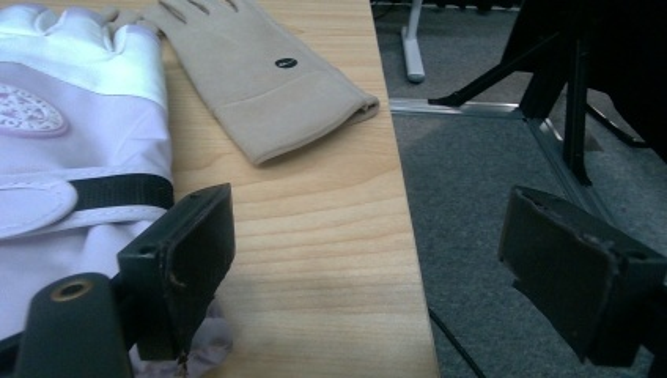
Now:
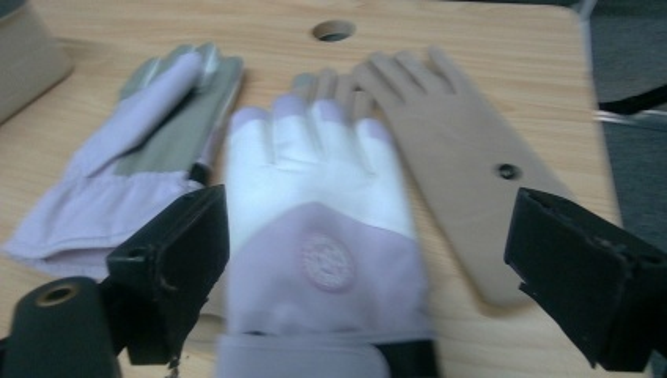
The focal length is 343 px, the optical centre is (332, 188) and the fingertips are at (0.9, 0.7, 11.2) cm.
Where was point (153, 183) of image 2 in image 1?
out of view
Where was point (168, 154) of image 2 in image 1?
out of view
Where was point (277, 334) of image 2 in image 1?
out of view
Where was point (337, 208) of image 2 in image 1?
[53, 73]
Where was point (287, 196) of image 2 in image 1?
out of view
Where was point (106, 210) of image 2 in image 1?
out of view
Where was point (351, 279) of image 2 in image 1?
[54, 130]
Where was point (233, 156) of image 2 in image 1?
out of view
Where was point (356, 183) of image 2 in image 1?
[89, 58]
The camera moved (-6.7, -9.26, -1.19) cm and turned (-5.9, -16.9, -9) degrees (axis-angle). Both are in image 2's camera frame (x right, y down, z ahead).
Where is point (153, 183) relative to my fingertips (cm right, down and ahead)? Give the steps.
In image 1: out of view, so can't triangulate
Estimated depth: about 22.8 cm
Right of the camera = (x - centre x) * depth / focal length = (153 - 332) * 22.8 / 343 = -11.9 cm
Down from the camera = (y - centre y) * depth / focal length = (183 - 188) * 22.8 / 343 = -0.3 cm
Offset = (right, down, depth) - fingertips = (-11.9, -0.3, 22.8) - (0.9, 0.7, 11.2) = (-12.8, -1.0, 11.6) cm
Between the fingers? no
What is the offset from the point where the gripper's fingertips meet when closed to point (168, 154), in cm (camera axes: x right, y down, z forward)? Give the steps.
In image 1: out of view, so can't triangulate
Estimated depth: about 24.7 cm
Right of the camera = (x - centre x) * depth / focal length = (168 - 332) * 24.7 / 343 = -11.8 cm
Down from the camera = (y - centre y) * depth / focal length = (154 - 188) * 24.7 / 343 = -2.4 cm
Offset = (right, down, depth) - fingertips = (-11.8, -2.4, 24.7) - (0.9, 0.7, 11.2) = (-12.7, -3.1, 13.5) cm
Between the fingers? no
